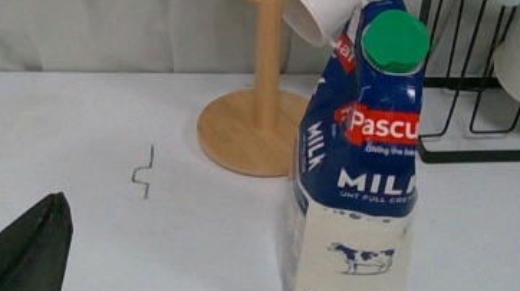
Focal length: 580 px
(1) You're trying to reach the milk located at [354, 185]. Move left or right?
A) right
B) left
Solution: A
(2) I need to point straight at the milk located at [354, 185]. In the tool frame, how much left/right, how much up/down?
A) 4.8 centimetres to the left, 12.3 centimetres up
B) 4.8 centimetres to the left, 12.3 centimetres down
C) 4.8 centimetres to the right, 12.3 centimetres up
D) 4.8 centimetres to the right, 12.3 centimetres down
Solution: D
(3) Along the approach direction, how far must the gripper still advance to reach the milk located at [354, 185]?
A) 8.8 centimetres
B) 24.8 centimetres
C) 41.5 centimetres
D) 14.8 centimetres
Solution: D
